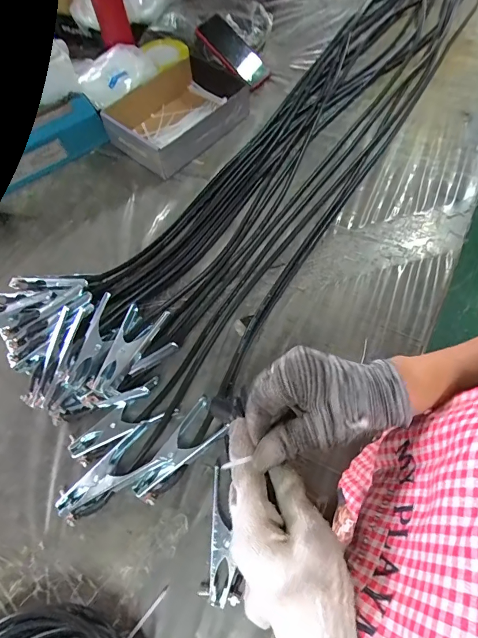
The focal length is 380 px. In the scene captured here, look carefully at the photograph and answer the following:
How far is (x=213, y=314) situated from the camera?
574mm

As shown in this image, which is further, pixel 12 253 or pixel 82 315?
pixel 12 253

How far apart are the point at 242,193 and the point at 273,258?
15.9cm

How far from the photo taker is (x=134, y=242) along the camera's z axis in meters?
0.643

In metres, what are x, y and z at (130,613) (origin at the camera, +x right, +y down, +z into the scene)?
(-0.115, 0.313, 0.404)

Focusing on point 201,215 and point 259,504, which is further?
point 201,215

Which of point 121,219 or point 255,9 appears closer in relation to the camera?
point 121,219

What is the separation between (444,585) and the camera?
0.186 meters

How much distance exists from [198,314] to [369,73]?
65.6 centimetres

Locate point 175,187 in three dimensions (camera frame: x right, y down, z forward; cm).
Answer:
(-11.8, -24.3, 70.5)

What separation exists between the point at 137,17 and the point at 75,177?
0.444 meters

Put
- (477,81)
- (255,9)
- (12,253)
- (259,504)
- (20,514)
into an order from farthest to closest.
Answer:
(255,9) → (477,81) → (12,253) → (20,514) → (259,504)

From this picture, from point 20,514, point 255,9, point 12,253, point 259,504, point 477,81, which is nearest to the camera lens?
point 259,504

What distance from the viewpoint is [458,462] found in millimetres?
211

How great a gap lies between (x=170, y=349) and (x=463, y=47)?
872mm

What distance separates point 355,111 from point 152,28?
1.680 feet

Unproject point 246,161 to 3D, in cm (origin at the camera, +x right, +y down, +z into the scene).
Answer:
(1.5, -29.6, 71.6)

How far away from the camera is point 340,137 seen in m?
0.750

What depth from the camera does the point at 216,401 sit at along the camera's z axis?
1.337ft

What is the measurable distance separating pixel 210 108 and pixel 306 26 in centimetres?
40.4

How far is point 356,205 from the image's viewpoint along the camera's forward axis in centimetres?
65.1

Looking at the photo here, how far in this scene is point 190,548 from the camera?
1.413 ft

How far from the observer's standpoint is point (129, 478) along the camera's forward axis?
44.5 cm
